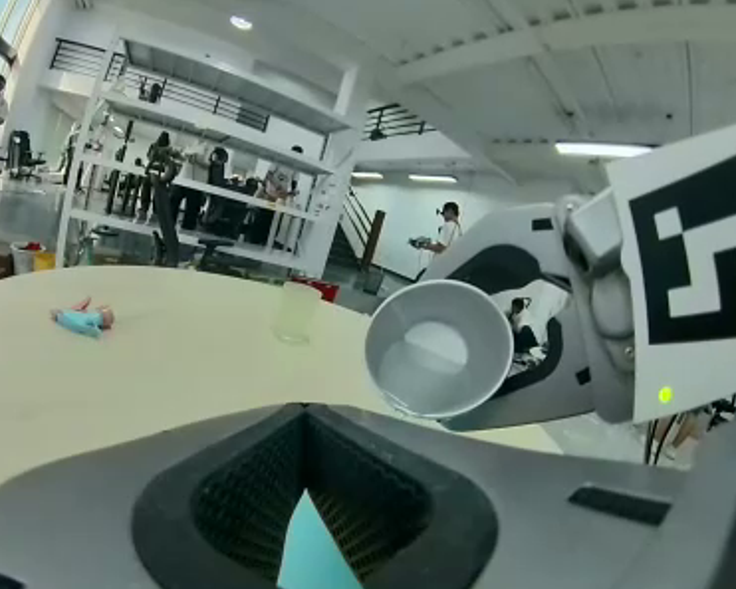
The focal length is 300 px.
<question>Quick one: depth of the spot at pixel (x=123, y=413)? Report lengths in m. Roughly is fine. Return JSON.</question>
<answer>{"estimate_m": 0.23}</answer>
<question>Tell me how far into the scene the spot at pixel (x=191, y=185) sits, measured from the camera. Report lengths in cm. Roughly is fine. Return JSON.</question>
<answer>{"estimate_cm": 168}</answer>
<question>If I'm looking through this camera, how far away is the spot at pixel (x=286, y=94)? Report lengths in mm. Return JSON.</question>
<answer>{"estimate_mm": 1839}</answer>
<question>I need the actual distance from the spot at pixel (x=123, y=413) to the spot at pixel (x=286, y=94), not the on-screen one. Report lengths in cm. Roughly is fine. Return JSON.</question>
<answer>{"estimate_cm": 229}</answer>
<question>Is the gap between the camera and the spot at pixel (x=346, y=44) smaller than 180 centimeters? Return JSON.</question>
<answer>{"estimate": false}</answer>
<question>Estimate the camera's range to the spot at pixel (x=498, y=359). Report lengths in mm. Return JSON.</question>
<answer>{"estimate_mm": 165}</answer>
